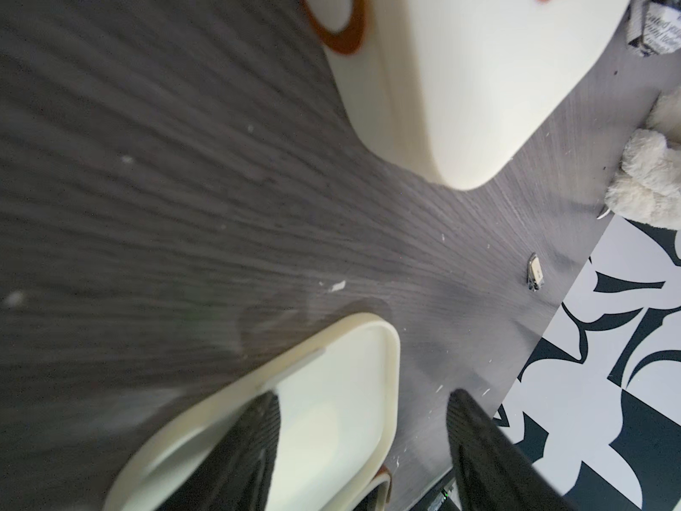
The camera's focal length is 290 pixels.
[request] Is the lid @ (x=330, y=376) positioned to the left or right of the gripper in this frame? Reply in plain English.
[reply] From what I can see, left.
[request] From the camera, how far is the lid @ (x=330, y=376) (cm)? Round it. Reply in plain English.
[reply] Approximately 11 cm.
